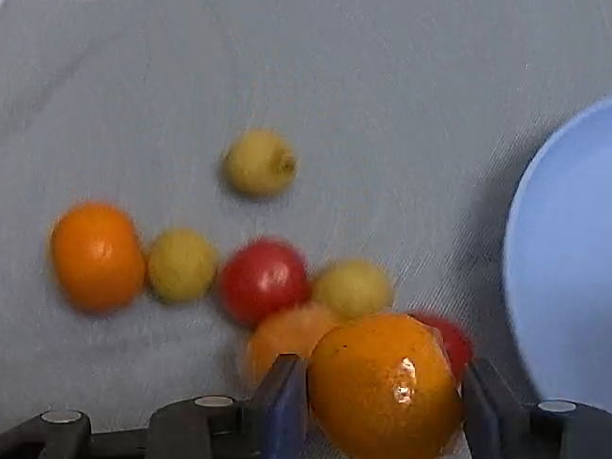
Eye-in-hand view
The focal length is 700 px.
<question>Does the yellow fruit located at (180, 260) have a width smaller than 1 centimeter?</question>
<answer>No</answer>
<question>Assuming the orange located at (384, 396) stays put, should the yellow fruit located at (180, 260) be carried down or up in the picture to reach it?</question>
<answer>down</answer>
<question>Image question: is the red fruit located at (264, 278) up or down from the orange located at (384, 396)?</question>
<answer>up</answer>
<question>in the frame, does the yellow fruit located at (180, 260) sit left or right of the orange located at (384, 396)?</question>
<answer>left</answer>
